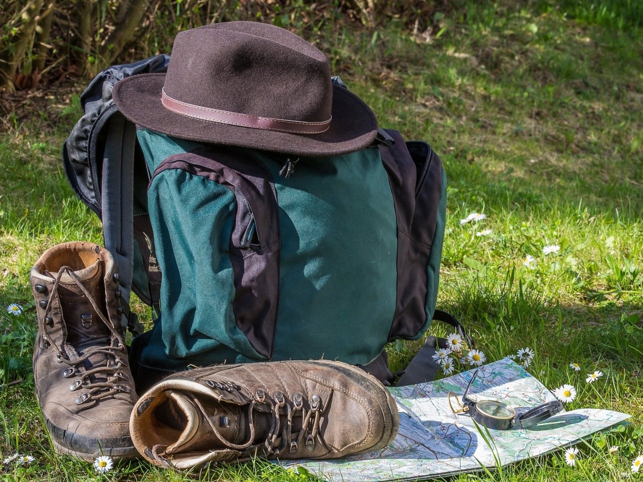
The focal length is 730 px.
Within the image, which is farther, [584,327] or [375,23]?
[375,23]

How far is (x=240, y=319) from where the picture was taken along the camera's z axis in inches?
82.4

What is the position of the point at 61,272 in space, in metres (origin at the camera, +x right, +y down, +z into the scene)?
(-0.76, 0.09, 2.14)

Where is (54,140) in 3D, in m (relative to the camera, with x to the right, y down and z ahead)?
(-1.60, -0.60, 4.36)

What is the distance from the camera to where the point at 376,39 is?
6.04m

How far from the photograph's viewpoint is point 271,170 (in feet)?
6.86

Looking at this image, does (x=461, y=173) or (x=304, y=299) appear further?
(x=461, y=173)

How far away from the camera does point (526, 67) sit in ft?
20.3

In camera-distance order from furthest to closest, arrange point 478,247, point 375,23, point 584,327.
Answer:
point 375,23 > point 478,247 > point 584,327

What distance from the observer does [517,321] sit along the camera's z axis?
2850mm

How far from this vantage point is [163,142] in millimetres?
2139

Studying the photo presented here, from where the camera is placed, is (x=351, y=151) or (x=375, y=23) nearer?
(x=351, y=151)

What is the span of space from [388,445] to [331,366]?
29 cm

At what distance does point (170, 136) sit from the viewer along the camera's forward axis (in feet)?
6.70

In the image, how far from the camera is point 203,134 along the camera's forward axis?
6.60 feet

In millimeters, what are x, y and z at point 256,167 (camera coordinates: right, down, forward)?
(-184, -211, 2082)

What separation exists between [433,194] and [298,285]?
2.03 ft

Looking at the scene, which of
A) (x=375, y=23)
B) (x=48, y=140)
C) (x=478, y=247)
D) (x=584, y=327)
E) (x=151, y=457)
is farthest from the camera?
(x=375, y=23)

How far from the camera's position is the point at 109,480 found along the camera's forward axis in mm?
1911

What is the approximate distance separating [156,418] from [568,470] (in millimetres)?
1132

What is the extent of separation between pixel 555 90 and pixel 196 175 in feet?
15.6

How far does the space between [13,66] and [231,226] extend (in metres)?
3.15

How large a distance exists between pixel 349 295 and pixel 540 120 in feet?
13.3
